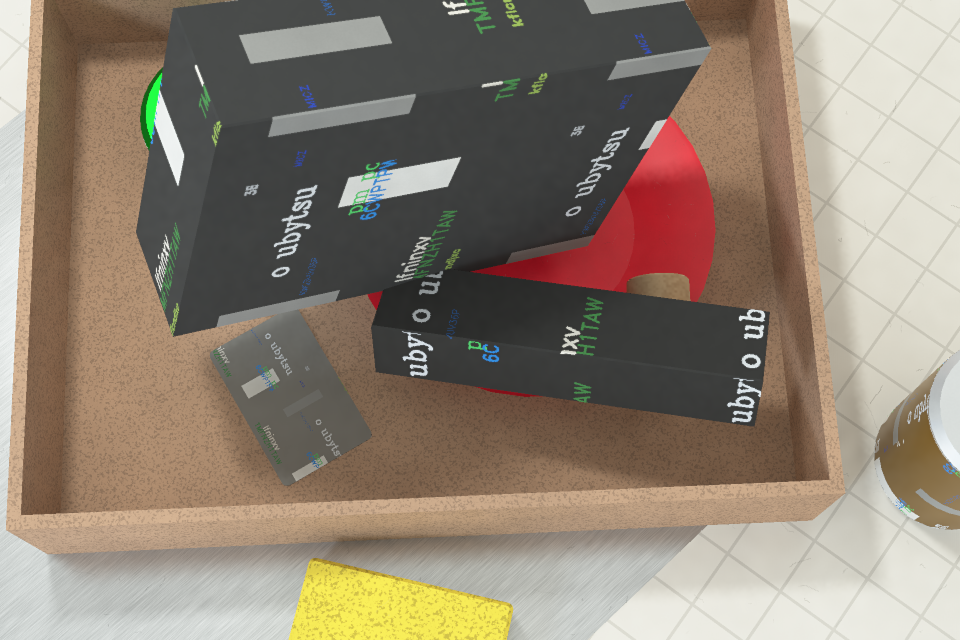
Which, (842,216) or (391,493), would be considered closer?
(391,493)

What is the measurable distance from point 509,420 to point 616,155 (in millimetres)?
165

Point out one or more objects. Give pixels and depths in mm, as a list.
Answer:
- card (290,396): 819 mm

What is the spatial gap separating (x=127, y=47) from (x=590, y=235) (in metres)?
0.295

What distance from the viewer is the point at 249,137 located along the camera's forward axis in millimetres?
595

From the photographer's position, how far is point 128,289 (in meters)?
0.838

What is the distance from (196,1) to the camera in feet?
2.761

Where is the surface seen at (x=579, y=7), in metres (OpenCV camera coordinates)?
(0.043, -0.136, 0.665)

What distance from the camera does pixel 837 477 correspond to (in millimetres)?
735

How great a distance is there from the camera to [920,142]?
87.0cm

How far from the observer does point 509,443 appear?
2.668 ft

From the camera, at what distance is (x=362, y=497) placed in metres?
0.804

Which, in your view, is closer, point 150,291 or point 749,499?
point 749,499

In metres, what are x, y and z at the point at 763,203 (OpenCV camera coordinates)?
(0.158, -0.065, 0.855)

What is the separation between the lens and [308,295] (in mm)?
734

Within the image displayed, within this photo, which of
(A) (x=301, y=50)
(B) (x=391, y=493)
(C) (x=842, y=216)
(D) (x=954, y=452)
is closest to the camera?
(A) (x=301, y=50)

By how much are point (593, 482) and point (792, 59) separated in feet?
0.804

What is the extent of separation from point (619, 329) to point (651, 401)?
0.039 m
